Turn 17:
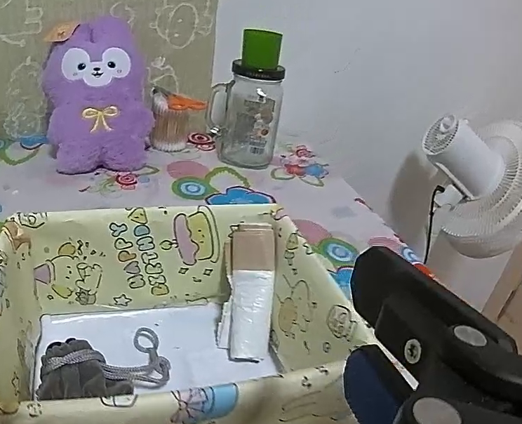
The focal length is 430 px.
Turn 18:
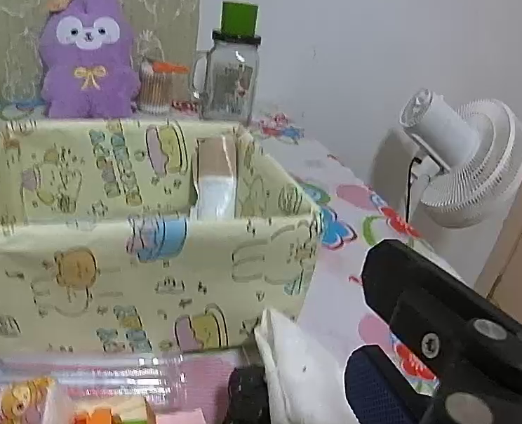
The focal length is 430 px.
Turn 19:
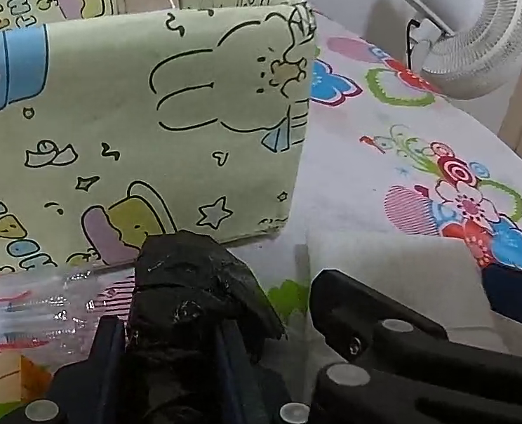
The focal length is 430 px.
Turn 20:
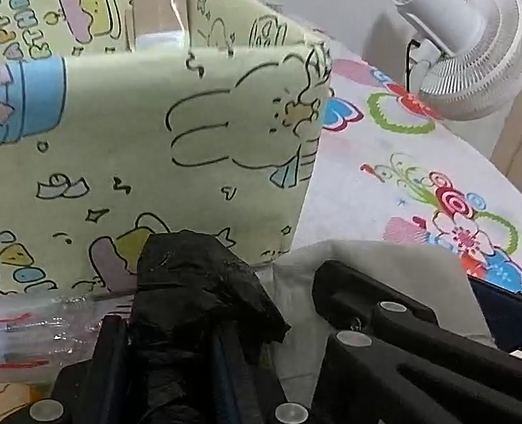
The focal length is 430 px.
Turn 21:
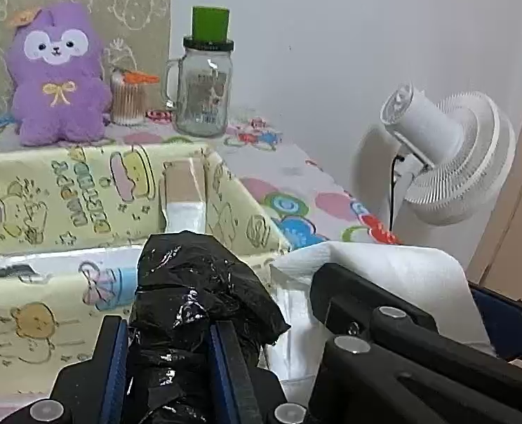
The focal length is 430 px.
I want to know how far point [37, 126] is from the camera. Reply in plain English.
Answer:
I'd say 497mm.
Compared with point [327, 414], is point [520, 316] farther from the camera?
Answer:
yes
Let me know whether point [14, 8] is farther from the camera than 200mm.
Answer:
yes
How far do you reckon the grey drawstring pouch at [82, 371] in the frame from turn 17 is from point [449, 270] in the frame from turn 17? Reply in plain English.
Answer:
1199mm
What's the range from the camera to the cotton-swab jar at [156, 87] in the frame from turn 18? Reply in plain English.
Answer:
The cotton-swab jar at [156, 87] in the frame from turn 18 sits about 615mm away.
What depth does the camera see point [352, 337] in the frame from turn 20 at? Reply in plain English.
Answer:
The camera is 83mm from point [352, 337] in the frame from turn 20.
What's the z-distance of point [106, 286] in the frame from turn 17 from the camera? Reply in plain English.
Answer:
It's 289mm away.
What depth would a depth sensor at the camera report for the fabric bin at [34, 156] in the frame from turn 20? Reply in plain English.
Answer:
Looks like 102mm.
